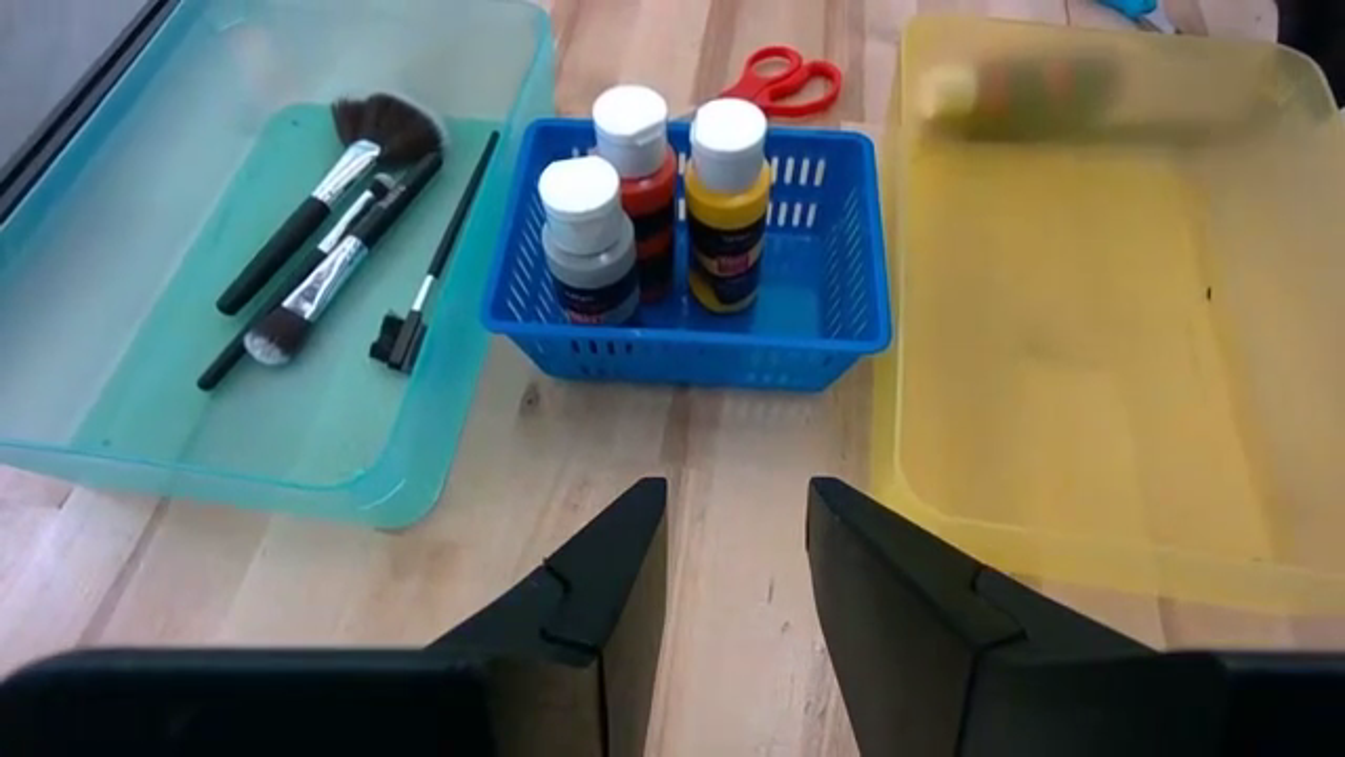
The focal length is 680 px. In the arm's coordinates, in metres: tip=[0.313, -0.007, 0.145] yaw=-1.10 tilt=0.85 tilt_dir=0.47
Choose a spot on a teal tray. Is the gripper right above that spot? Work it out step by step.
Teal tray: pixel (127, 423)
Where the gripper would land: (711, 650)
Offset right in the image ≈ -0.254 m
Offset up in the image ≈ 0.093 m
Image right, in the arm's axes = (cos(yaw), sin(yaw)) = (cos(-1.10), sin(-1.10)) = (0.454, -0.891)
Image up, in the arm's axes = (-sin(yaw), cos(yaw)) = (0.891, 0.454)
Move = offset right × image right + offset up × image up = -0.254 × (0.454, -0.891) + 0.093 × (0.891, 0.454) = (-0.032, 0.269) m
Goal = tip + move = (0.313, -0.007) + (-0.032, 0.269) = (0.281, 0.262) m
Distance to move = √((-0.032)² + 0.269²) = 0.271 m
Lined up (within 0.02 m)? 0.271 ≥ 0.02, so no
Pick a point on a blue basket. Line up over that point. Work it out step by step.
Blue basket: pixel (831, 316)
Where the gripper would land: (711, 650)
Offset right in the image ≈ 0.057 m
Offset up in the image ≈ 0.141 m
Image right, in the arm's axes = (cos(yaw), sin(yaw)) = (cos(-1.10), sin(-1.10)) = (0.454, -0.891)
Image up, in the arm's axes = (-sin(yaw), cos(yaw)) = (0.891, 0.454)
Move = offset right × image right + offset up × image up = 0.057 × (0.454, -0.891) + 0.141 × (0.891, 0.454) = (0.152, 0.013) m
Goal = tip + move = (0.313, -0.007) + (0.152, 0.013) = (0.465, 0.006) m
Distance to move = √(0.152² + 0.013²) = 0.153 m
Already lined up (within 0.02 m)? 0.153 ≥ 0.02, so no
